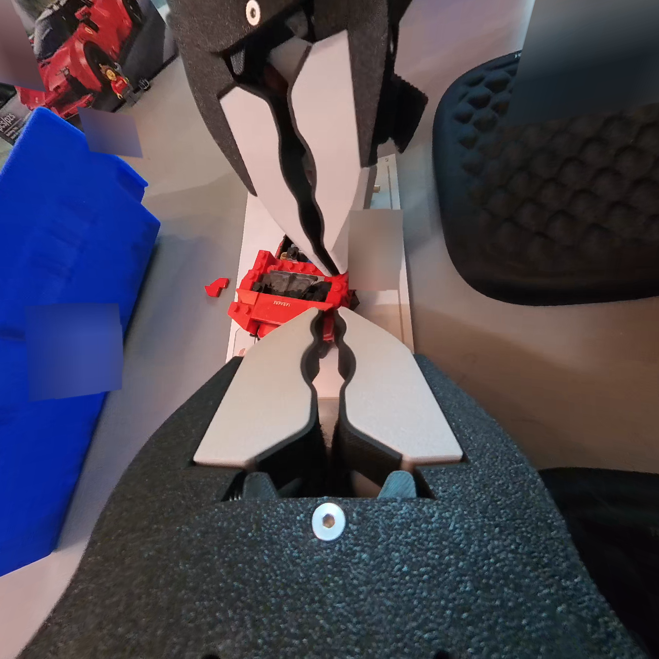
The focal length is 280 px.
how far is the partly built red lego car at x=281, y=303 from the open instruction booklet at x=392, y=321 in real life 67 millimetres
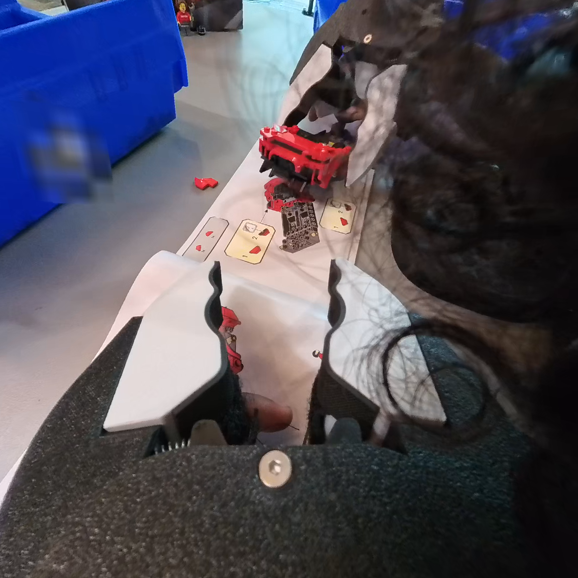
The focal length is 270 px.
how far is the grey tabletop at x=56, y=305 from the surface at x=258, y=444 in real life 148 millimetres
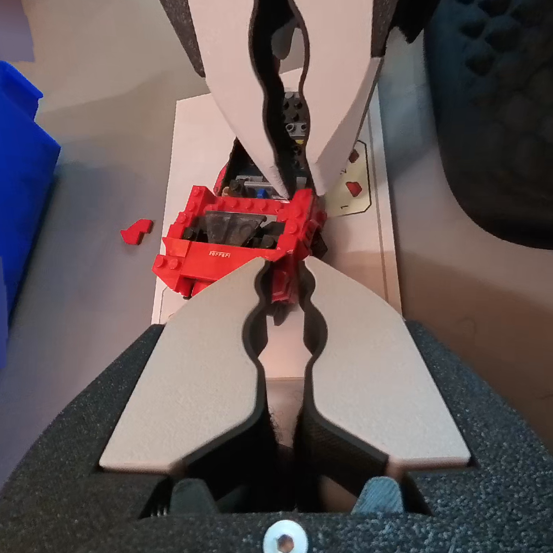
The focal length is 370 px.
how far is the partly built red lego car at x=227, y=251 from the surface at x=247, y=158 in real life 78 millimetres
